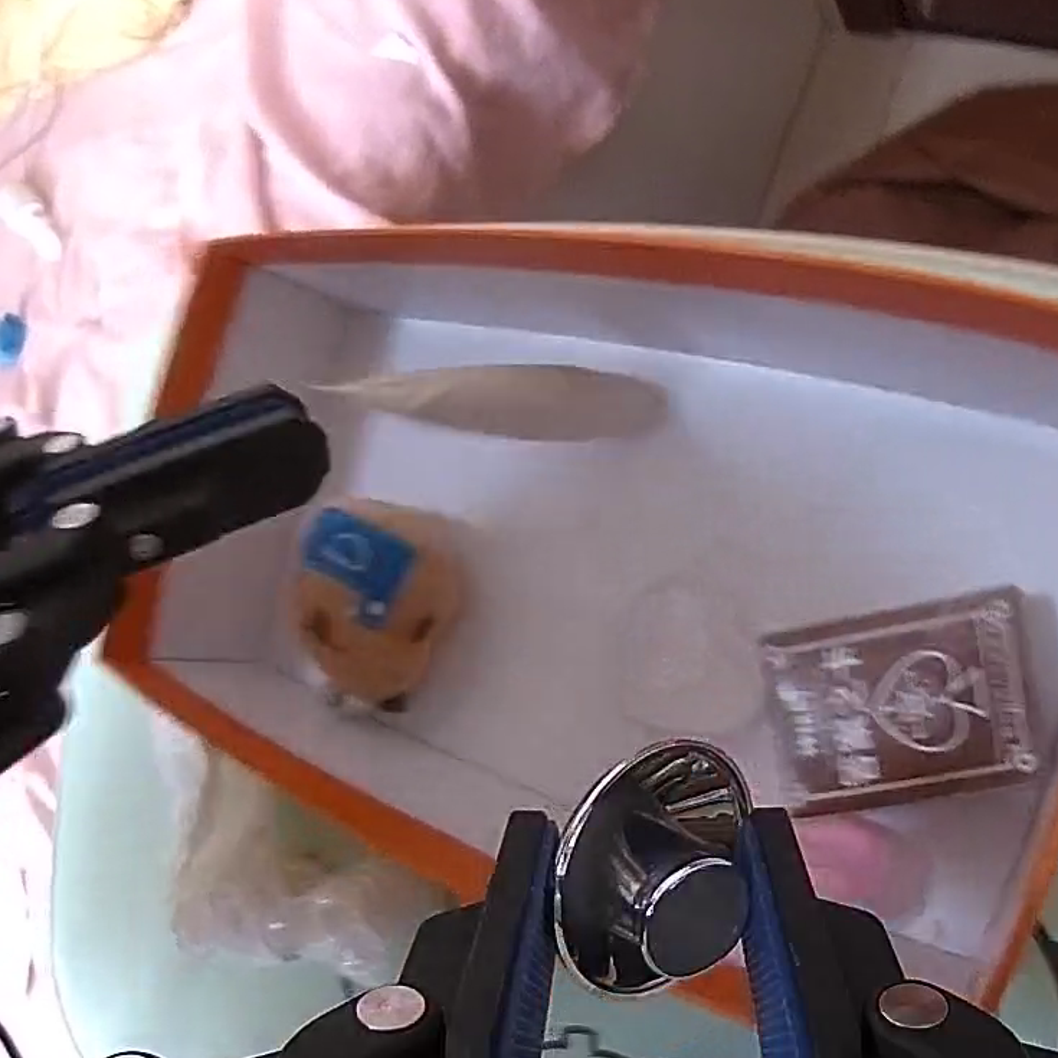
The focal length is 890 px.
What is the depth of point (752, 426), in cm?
21.2
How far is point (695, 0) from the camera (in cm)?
61.4
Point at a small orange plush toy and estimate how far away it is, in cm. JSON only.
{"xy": [364, 603], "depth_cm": 22.1}
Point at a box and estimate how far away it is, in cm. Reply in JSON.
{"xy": [550, 530], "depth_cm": 23.3}
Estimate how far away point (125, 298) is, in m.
0.522
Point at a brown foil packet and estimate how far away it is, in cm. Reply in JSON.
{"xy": [897, 698], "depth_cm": 17.3}
